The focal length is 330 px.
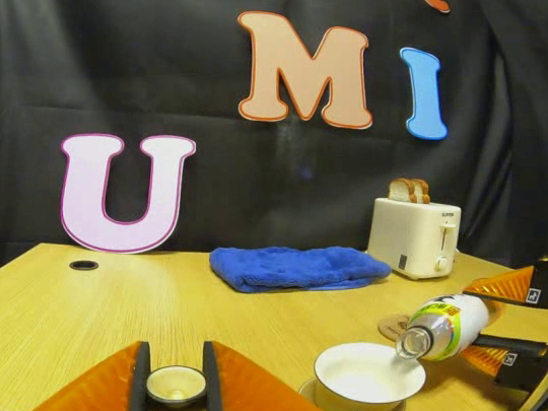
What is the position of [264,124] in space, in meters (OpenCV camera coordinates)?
(-0.017, -0.224, 0.775)

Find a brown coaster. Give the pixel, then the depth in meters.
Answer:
[390, 328], 0.404 meters

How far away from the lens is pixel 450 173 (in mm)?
962

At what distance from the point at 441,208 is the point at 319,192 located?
1.076 ft

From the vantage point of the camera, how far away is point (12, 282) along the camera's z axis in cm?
36.5

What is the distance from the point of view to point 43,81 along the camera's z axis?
2.006ft

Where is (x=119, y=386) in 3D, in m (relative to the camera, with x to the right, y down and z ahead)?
(-0.054, 0.082, 0.098)

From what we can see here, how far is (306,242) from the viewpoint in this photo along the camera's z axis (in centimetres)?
86.0

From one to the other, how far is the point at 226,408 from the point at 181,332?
0.927 ft

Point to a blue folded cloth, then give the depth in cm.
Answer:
(297, 268), 58.5 cm

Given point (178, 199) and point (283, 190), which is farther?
point (283, 190)

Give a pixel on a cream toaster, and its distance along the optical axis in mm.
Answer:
(414,235), 664 mm

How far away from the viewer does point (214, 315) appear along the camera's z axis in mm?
416

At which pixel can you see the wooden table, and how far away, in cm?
[17,340], 22.3 cm

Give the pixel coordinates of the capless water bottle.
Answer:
(446, 326)

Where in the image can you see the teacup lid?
(177, 387)

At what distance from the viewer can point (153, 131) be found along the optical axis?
2.387 feet

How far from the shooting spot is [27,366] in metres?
0.189

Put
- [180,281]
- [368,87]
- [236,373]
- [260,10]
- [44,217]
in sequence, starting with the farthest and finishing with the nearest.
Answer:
[368,87] > [260,10] > [44,217] > [180,281] > [236,373]

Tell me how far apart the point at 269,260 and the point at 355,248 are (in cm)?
36.0

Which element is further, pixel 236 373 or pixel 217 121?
pixel 217 121

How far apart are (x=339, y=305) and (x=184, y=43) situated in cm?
73.4

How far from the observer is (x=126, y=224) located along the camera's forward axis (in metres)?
0.696
